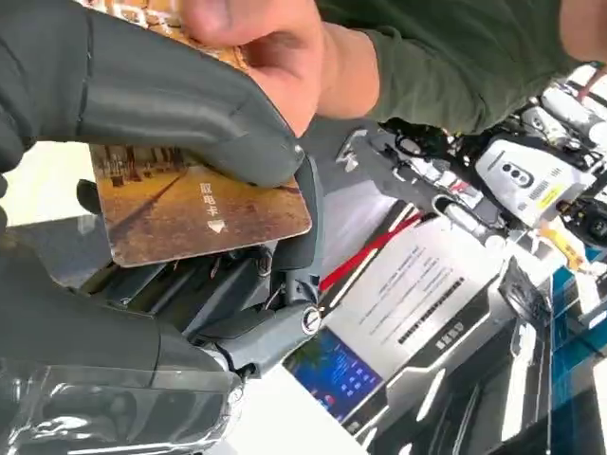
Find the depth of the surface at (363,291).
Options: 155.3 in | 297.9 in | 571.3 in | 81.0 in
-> 297.9 in
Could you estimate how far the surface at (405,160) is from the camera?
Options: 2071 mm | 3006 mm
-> 2071 mm
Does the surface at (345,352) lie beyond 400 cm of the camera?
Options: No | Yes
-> Yes
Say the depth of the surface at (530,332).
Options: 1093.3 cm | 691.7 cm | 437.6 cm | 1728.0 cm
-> 437.6 cm
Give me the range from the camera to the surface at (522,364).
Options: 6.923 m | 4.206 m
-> 4.206 m
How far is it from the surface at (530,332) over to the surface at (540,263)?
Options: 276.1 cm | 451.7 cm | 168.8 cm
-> 168.8 cm
